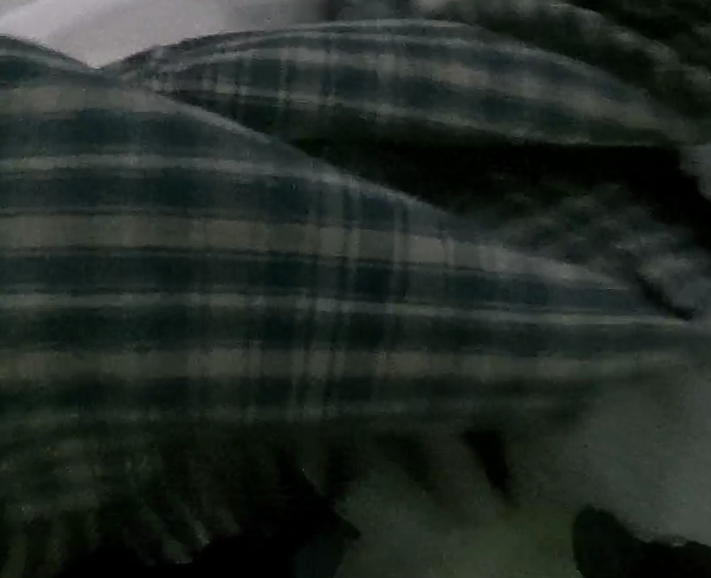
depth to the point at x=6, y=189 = 8.8 cm
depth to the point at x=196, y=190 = 10.3 cm
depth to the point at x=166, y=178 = 10.1 cm
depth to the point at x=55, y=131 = 9.2 cm
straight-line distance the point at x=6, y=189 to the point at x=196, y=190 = 3.5 cm
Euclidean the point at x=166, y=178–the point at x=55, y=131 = 2.3 cm
